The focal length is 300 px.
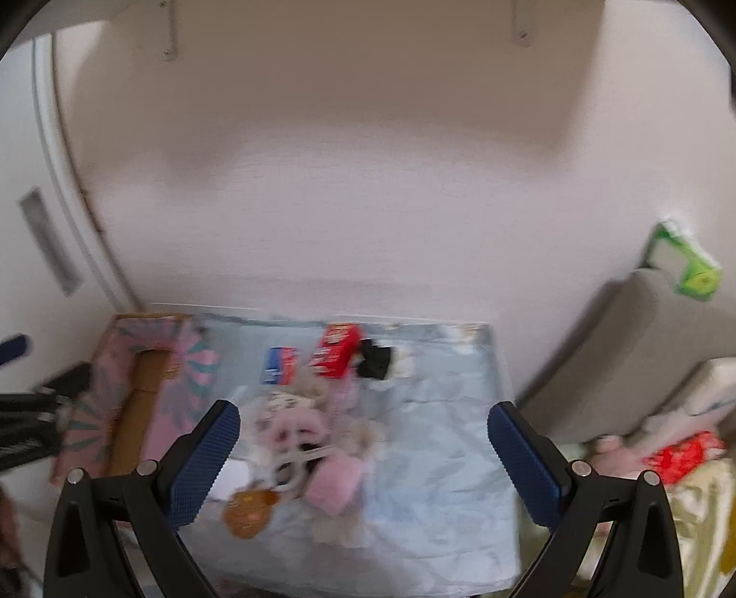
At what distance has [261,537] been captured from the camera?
0.250m

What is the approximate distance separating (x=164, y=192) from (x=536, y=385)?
806 millimetres

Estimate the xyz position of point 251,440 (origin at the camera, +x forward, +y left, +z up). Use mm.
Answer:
(330, 150, -181)

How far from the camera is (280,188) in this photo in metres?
0.339

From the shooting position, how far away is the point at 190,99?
0.250 m

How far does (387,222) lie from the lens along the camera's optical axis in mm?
361

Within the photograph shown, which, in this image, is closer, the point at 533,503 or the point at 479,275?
the point at 533,503

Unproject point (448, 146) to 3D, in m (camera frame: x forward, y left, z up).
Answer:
(0.287, -0.089, 0.168)

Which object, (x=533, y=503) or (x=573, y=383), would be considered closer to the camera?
(x=533, y=503)

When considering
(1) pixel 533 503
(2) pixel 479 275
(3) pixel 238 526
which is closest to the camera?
(1) pixel 533 503

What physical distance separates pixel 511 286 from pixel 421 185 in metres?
0.207

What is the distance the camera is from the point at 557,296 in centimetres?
41.2

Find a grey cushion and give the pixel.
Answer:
(628, 357)

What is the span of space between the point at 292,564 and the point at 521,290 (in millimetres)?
486

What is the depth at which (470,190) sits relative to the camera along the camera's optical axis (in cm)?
31.9

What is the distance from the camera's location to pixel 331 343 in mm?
435

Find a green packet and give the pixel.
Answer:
(686, 261)

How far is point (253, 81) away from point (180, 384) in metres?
0.398

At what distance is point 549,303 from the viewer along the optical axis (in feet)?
1.383
